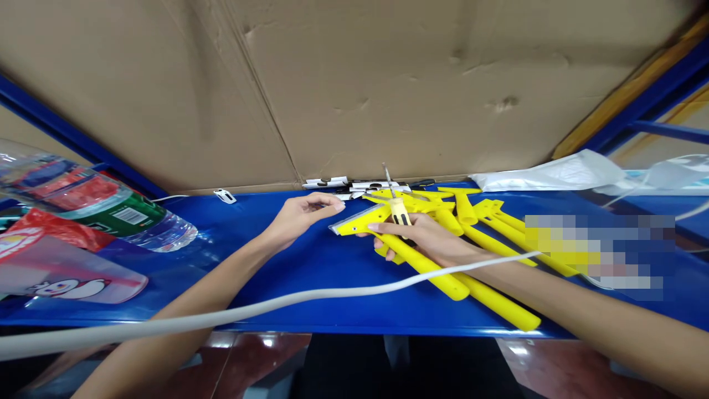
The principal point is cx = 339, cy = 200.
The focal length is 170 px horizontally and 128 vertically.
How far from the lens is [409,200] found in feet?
1.326

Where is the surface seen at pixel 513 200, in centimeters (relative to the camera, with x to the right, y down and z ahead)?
(44.4, 0.1, 44.6)

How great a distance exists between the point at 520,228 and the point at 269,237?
450 mm

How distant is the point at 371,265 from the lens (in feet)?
1.170

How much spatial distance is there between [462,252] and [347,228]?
0.521ft

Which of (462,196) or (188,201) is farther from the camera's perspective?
(188,201)

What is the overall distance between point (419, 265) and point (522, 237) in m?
0.250

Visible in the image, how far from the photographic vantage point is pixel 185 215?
0.576 meters

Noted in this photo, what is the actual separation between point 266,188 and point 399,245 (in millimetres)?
432

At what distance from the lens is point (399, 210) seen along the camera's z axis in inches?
10.19

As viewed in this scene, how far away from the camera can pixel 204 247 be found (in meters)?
0.430

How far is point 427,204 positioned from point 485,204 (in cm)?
11.7

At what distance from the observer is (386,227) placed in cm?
25.1

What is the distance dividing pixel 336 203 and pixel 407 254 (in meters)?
0.149

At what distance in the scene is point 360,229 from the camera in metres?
0.278

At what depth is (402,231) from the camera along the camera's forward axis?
24.3 cm

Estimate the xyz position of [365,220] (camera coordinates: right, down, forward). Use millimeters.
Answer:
(40, 43, 283)

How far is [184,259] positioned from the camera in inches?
13.70

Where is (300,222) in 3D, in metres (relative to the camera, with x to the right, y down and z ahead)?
(-0.059, 0.043, 0.255)
